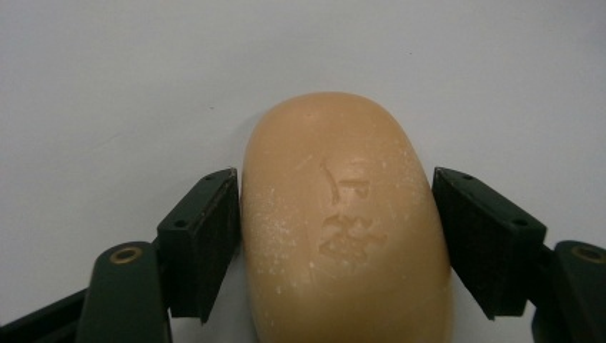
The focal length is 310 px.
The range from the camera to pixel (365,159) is 7.9 cm.
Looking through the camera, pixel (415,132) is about 12.1 cm away.
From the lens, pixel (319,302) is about 6.4 cm away.
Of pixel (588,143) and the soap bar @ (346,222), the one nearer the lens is the soap bar @ (346,222).
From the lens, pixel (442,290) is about 7.1 cm away.
